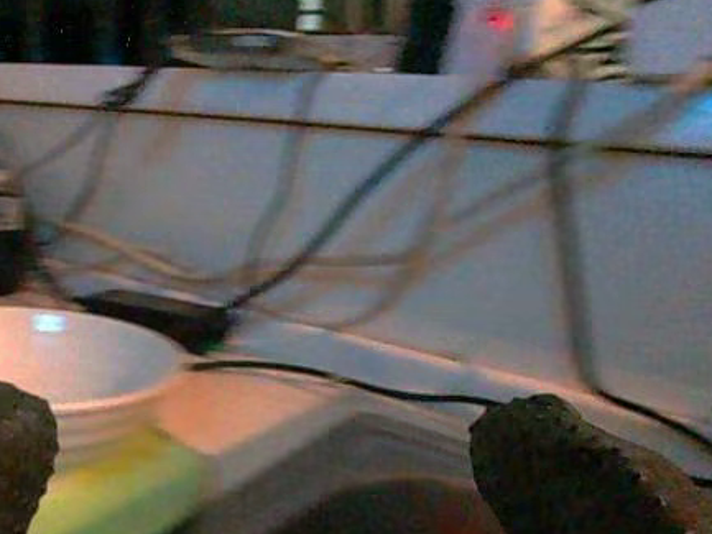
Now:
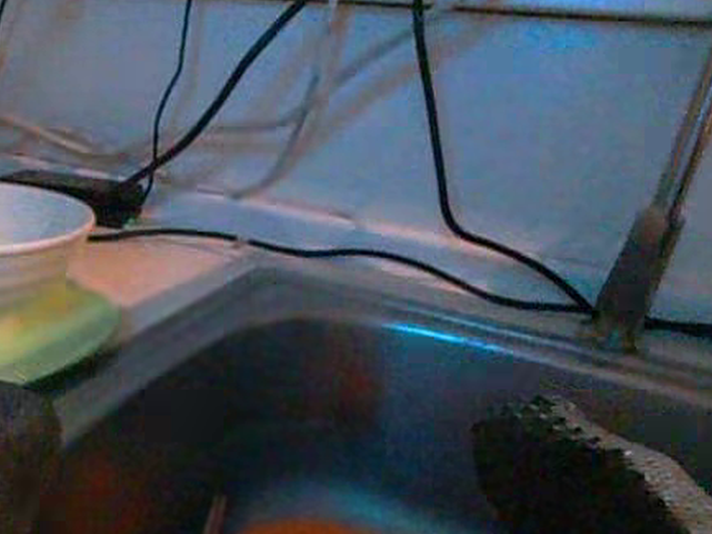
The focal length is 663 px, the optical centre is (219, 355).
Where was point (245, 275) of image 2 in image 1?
[343, 422]
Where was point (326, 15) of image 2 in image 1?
[447, 150]
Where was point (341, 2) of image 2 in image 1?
[464, 137]
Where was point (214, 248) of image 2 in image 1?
[308, 386]
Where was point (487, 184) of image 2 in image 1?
[628, 336]
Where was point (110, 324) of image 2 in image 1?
[195, 481]
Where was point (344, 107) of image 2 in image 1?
[459, 244]
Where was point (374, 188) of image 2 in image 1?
[490, 331]
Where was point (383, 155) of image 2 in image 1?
[503, 297]
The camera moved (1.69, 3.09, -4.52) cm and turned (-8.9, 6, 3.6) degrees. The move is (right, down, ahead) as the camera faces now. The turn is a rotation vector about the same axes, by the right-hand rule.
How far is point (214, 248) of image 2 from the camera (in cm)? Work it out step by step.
Match in image 1: (308, 386)
Lens distortion: small
With the camera's turn undone = (308, 386) rotated by (8.9, -6, -3.6) degrees = (237, 279)
Shift in y = 279 - 248 = 31 px
Pixels from centre = 279 - 355 = -76 px
Depth = (focal length * move down - pixels from centre * move ahead) / shift = (663 * 3.09 - (-76) * (-4.52)) / 31 = (2048.67 - 343.52) / 31 = 1705.15 / 31 = 55.0 cm
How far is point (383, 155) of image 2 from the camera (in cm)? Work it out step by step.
Match in image 1: (503, 297)
Lens distortion: small
With the camera's turn undone = (503, 297) rotated by (8.9, -6, -3.6) degrees = (423, 180)
Shift in x = 423 - 383 = 40 px
Pixels from centre = 423 - 219 = 204 px
Depth = (focal length * move right - pixels from centre * move ahead) / shift = (663 * 1.69 - 204 * (-4.52)) / 40 = (1120.47 - (-922.08)) / 40 = 2042.55 / 40 = 51.1 cm
